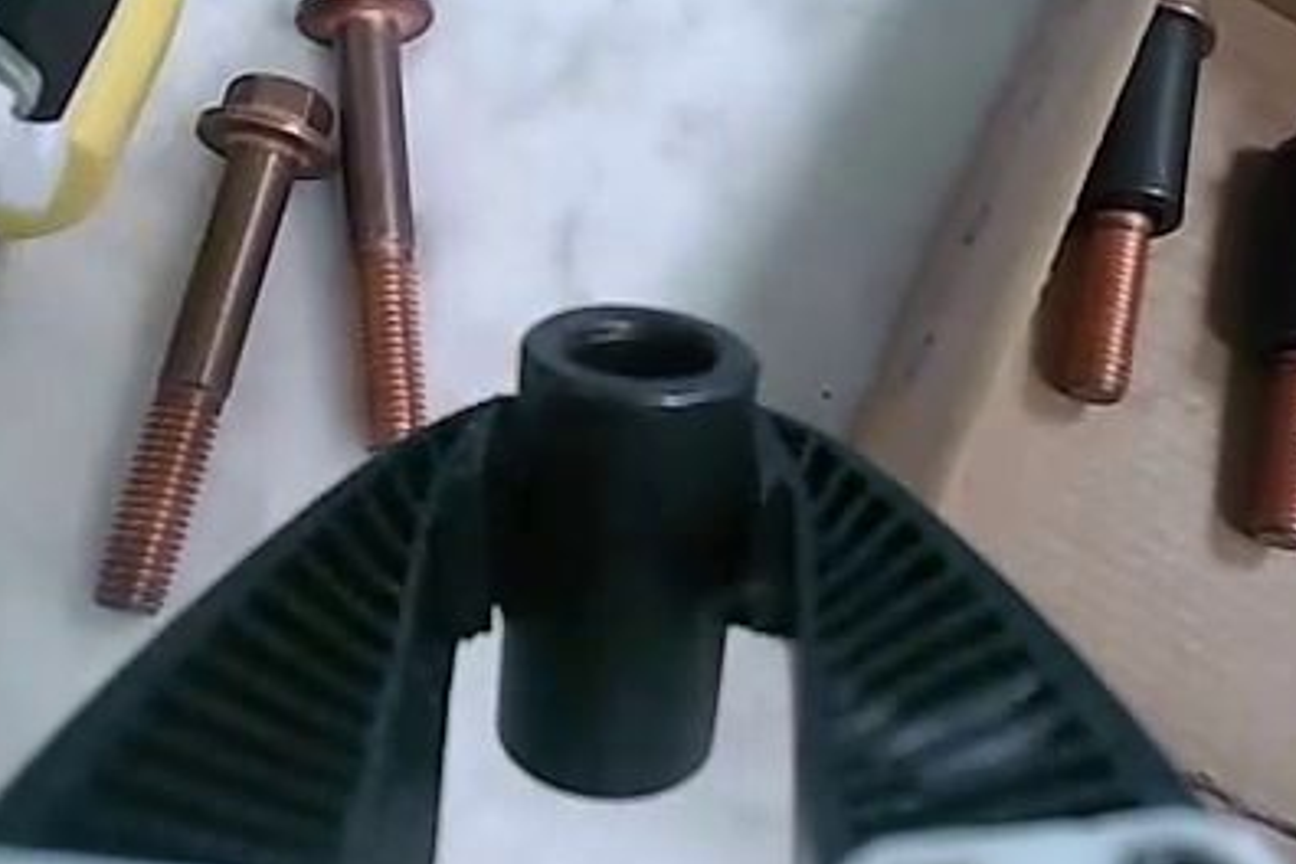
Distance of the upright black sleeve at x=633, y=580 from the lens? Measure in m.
0.119
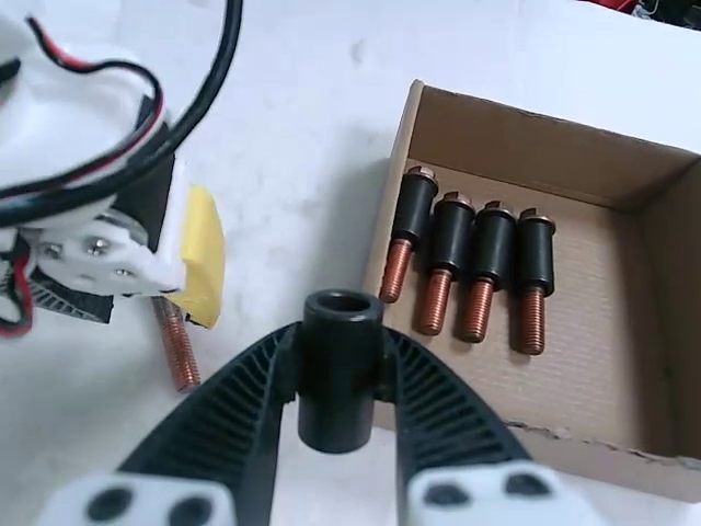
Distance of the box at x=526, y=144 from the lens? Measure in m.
0.249
